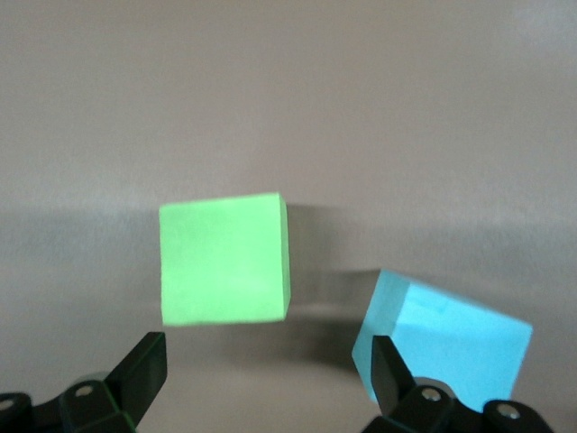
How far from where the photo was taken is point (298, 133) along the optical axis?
227 millimetres

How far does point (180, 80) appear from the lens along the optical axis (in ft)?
0.760

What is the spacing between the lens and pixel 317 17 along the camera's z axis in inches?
9.03

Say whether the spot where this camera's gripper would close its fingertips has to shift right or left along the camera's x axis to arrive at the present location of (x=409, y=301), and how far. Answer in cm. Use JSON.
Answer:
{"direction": "right", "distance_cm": 6.6}

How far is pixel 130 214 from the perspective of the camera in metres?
0.230

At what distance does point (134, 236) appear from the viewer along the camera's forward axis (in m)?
0.229

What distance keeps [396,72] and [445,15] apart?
0.050 metres

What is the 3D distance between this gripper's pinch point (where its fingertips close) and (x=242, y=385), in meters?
0.076

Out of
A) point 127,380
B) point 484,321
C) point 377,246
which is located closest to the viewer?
point 127,380

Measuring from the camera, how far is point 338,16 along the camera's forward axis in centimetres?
22.9

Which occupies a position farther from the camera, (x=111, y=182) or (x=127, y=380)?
(x=111, y=182)

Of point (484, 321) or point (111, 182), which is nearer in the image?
point (484, 321)

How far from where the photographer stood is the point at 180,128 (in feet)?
0.757

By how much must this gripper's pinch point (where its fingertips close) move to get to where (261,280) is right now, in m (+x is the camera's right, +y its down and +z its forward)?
(-0.004, -0.034, 0.001)

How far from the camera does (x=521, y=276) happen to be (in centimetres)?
21.8

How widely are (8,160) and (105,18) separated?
11.7 centimetres

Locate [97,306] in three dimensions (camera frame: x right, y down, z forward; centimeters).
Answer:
(-12.8, 5.7, 22.9)

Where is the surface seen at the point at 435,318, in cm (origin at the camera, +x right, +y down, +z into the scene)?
(6.7, 4.6, 16.2)

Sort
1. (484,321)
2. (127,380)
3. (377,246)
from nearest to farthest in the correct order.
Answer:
(127,380), (484,321), (377,246)

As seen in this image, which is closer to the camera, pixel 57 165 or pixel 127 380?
pixel 127 380

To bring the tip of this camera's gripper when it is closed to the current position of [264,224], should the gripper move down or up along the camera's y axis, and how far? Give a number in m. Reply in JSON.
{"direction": "up", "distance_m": 0.060}

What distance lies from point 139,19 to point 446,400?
0.275 metres

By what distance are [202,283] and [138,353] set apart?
4.5 centimetres

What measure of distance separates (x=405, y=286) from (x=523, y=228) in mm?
107

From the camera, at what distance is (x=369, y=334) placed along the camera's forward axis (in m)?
0.198

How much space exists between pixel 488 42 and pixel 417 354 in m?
0.201

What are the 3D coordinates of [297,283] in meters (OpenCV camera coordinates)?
(0.004, 0.040, 0.224)
